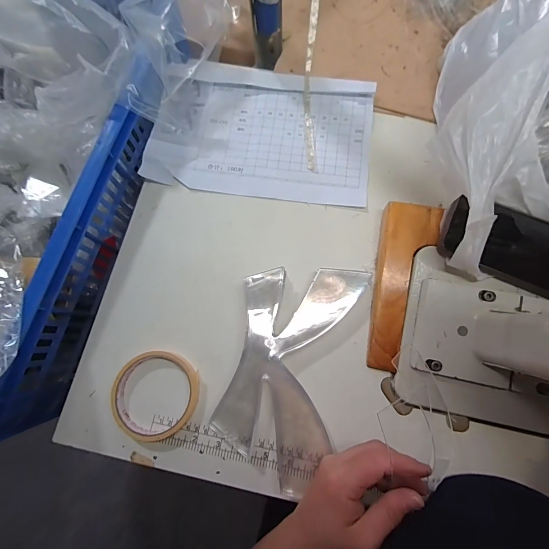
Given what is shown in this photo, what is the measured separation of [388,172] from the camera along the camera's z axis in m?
0.396

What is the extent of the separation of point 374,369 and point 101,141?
40.2 centimetres

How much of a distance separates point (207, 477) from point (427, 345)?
0.890 feet

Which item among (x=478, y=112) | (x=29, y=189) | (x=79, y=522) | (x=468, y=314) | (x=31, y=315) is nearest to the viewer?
(x=478, y=112)

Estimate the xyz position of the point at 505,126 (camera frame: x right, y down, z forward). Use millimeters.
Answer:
(201, -129, 260)

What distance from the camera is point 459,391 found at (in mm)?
325

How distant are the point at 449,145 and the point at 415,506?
30.8 cm

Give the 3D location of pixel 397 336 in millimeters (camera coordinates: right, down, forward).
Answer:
(138, 69, 333)

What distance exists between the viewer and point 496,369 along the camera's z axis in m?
0.315

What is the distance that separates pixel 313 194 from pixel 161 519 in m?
1.103

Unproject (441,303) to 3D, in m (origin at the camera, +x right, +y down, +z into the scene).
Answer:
(0.183, 0.032, 0.328)

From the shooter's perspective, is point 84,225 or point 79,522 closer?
point 84,225

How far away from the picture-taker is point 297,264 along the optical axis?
0.369 m

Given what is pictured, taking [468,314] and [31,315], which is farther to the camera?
[468,314]

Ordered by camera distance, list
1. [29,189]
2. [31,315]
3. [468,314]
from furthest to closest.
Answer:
1. [29,189]
2. [468,314]
3. [31,315]

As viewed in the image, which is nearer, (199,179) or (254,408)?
(254,408)

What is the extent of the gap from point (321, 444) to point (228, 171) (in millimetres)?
344

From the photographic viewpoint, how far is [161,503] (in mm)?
939

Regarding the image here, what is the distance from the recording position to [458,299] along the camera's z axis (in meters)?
0.326

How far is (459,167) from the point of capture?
0.274 m

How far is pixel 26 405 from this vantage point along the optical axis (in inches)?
13.10

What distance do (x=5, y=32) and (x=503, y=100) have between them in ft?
1.930

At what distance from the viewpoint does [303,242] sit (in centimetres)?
37.6
